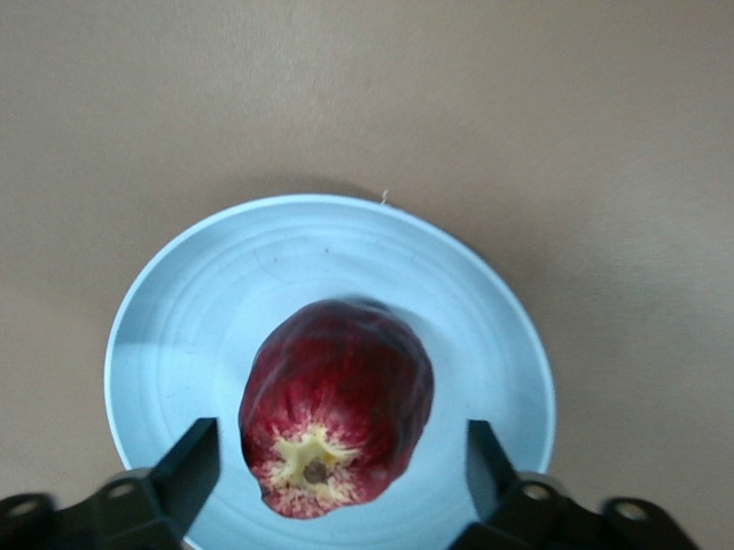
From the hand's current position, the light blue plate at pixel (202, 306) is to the left.
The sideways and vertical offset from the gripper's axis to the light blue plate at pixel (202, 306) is 2.7 inches left and 1.8 inches up.
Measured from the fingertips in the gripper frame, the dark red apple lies 0.0 inches left, 1.0 inches up and 1.2 inches back.
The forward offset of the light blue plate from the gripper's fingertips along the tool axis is 1.8 inches.
